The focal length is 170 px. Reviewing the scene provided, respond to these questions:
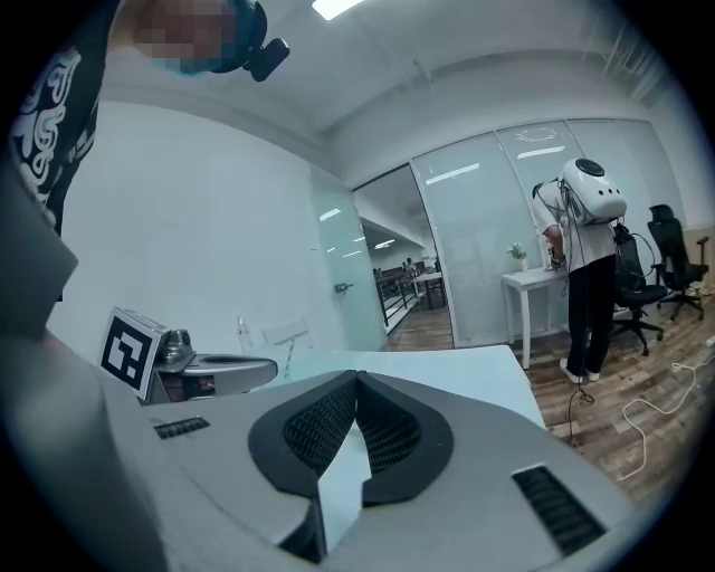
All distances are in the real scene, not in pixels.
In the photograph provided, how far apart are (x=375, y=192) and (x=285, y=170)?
154.9 centimetres

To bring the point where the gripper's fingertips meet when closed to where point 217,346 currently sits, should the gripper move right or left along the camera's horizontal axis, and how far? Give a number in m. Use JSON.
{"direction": "left", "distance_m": 0.732}

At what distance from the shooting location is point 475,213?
1445mm

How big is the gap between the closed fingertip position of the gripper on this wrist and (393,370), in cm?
36.3

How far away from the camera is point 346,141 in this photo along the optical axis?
80.29 inches

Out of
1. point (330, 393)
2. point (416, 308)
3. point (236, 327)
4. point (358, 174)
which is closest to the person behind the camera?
point (330, 393)

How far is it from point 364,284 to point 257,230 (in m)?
1.263

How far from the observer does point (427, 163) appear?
160.0 cm

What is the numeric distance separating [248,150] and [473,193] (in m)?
2.126

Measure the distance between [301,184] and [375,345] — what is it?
189.5 centimetres

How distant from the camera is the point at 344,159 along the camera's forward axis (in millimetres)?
2112

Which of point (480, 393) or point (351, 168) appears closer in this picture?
point (480, 393)

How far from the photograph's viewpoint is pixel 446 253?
65.23 inches

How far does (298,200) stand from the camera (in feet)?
4.527

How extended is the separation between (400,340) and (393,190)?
7.504ft

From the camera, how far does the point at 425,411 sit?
0.211ft

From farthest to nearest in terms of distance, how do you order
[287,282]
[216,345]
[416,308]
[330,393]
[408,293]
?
1. [408,293]
2. [416,308]
3. [287,282]
4. [216,345]
5. [330,393]

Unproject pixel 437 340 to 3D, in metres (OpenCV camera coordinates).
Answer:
(1.079, 0.718, 2.064)

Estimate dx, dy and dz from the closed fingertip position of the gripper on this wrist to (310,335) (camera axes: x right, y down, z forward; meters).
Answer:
(-0.345, 0.324, 1.128)

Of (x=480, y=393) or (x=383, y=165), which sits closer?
(x=480, y=393)

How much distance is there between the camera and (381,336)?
205.0 cm

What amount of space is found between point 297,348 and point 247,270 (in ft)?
2.042

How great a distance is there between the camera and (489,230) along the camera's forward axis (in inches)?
54.96

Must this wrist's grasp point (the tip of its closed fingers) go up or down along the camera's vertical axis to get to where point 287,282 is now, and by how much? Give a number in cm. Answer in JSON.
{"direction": "up", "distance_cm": 8.4}

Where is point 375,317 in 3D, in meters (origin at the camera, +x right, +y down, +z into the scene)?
(0.239, 0.384, 2.020)

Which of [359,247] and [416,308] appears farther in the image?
[416,308]

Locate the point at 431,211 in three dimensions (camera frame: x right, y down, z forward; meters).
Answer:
(0.827, -0.818, 1.670)
